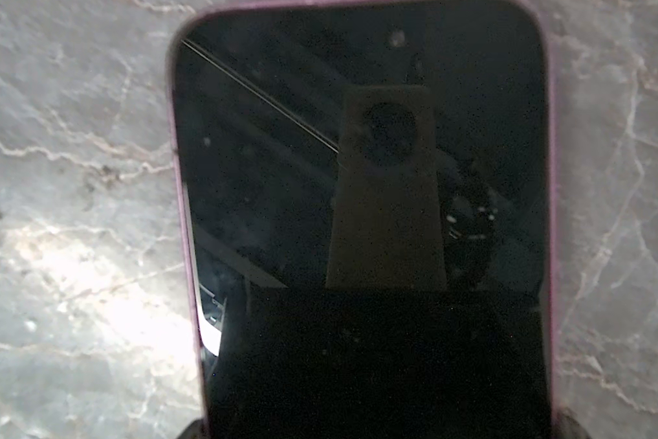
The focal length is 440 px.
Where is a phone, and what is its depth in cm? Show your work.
Location: (321, 109)
Edges: (192, 297), (548, 294)
Span in the image = √((548 - 192)² + (297 - 294)²) = 356 px
True span ≈ 7.1 cm
Distance from the camera = focal length × true span / span in the image = 440 × 7.1 / 356 = 8.8 cm
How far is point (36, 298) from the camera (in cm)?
9.5
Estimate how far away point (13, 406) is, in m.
0.097
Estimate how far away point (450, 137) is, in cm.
8.3
